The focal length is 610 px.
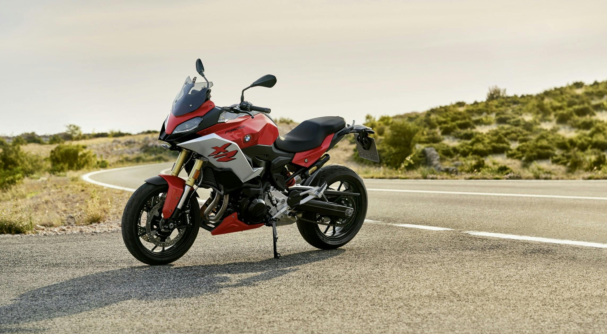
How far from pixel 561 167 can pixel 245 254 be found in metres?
25.3

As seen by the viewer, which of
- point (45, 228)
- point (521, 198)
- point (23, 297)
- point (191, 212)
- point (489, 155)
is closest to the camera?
point (23, 297)

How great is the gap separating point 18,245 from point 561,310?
5966mm

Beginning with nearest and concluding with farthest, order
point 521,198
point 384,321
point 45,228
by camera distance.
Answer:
point 384,321, point 45,228, point 521,198

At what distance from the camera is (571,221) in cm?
855

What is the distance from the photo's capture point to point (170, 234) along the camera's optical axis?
5826mm

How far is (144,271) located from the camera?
5599 millimetres

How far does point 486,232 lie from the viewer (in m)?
7.71

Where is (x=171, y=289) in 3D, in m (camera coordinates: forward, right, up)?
(4.93, -1.06, -0.98)

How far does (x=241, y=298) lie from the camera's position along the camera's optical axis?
463 cm

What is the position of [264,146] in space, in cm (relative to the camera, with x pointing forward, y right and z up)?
(613, -39, 20)

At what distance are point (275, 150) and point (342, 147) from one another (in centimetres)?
3795

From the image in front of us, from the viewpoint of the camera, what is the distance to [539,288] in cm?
477

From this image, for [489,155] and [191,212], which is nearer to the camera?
[191,212]

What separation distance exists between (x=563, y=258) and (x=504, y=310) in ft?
7.04

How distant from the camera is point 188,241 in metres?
5.89

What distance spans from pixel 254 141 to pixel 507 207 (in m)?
5.82

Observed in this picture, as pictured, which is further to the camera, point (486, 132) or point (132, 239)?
point (486, 132)

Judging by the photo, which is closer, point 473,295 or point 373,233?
point 473,295

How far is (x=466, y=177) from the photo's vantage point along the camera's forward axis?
20009 mm

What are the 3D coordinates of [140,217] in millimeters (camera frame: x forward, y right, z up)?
(5622, -1493, -458)

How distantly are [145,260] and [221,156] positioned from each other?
1189 mm

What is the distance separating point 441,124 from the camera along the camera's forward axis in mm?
46294
